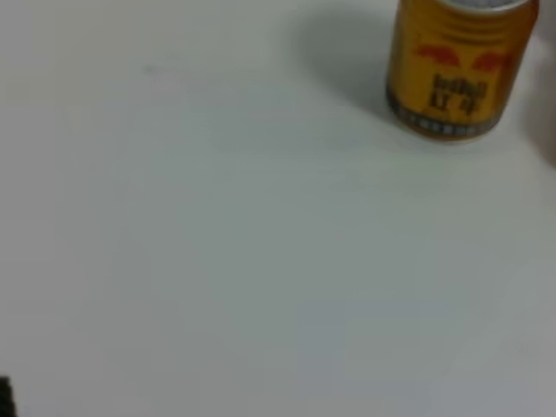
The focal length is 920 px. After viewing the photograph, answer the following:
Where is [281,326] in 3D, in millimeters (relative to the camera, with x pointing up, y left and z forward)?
(-50, -1, 393)

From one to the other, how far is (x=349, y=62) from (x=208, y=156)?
0.101 m

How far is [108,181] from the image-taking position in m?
0.437

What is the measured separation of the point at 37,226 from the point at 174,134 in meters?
0.080

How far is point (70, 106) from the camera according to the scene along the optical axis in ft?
1.524

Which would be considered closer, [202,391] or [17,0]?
[202,391]

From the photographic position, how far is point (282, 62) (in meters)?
0.492

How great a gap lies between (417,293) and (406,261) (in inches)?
0.68

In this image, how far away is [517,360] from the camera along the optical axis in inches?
15.25

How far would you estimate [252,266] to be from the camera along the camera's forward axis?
41.1cm

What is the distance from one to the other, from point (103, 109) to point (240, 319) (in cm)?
13.8

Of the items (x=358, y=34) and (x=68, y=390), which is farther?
(x=358, y=34)

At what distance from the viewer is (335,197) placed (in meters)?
0.437

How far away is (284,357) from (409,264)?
7.4 cm

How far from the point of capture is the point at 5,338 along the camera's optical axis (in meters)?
0.385

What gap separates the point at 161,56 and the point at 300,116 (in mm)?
83

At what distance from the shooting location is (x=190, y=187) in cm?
43.7

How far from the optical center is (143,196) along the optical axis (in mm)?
432

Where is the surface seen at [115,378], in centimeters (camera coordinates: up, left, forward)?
(-6.7, 6.4, 37.6)

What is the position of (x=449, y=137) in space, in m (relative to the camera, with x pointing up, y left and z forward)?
(0.036, -0.086, 0.458)

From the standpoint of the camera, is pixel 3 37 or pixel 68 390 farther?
pixel 3 37
